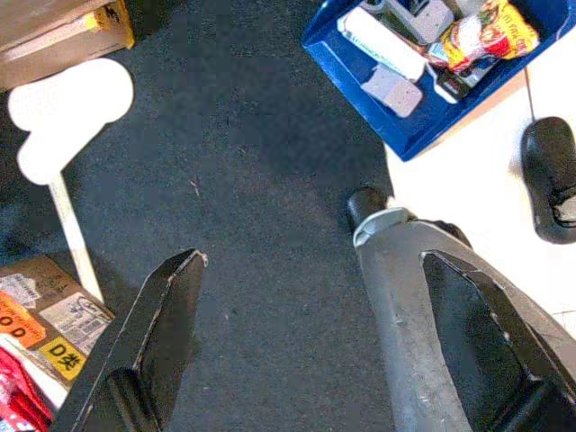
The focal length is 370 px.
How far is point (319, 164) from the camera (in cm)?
63.0
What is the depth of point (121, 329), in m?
0.072
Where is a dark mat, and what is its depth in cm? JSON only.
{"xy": [244, 179], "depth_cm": 65.5}
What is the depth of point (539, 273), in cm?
61.8
